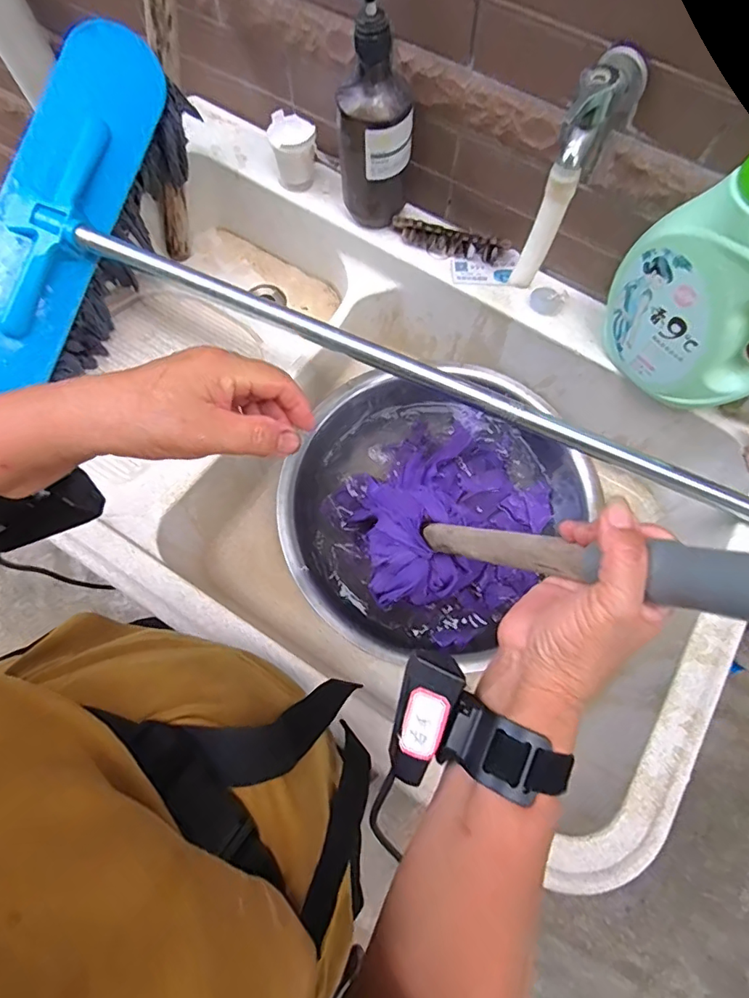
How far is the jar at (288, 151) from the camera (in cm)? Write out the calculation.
Edge pixels: (292, 113), (292, 191)
Real size parallel to the image plane ≈ 10.1 cm
Apparent size = 191 − 113 = 78 px
Focal length ≈ 520 px
Depth = focal length × real size ÷ apparent size = 520 × 10.1 ÷ 78 = 67.3 cm
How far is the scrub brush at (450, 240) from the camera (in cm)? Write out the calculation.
Edge pixels: (391, 225), (506, 254)
Real size parallel to the image plane ≈ 15.1 cm
Apparent size = √((506 − 391)² + (254 − 225)²) = 119 px
Depth = focal length × real size ÷ apparent size = 520 × 15.1 ÷ 119 = 66.0 cm
